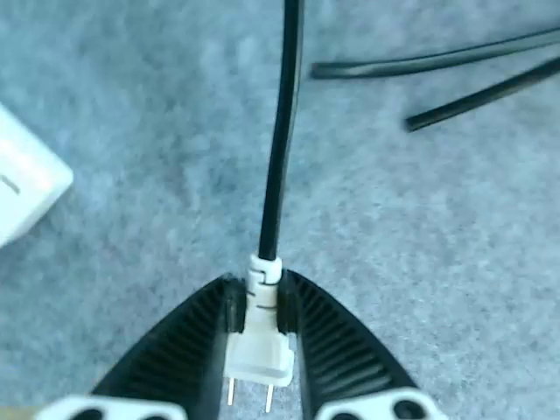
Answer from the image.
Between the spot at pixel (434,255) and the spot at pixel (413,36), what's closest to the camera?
spot at pixel (413,36)
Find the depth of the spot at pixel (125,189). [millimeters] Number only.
137
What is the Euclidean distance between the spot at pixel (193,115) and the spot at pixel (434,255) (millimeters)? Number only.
111
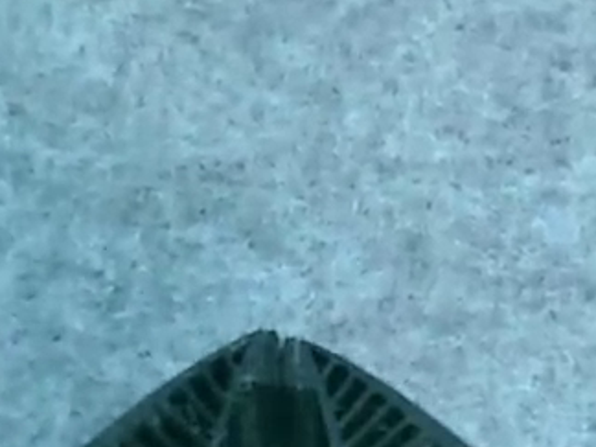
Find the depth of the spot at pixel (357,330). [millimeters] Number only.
131
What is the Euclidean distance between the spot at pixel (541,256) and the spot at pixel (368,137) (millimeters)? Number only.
35
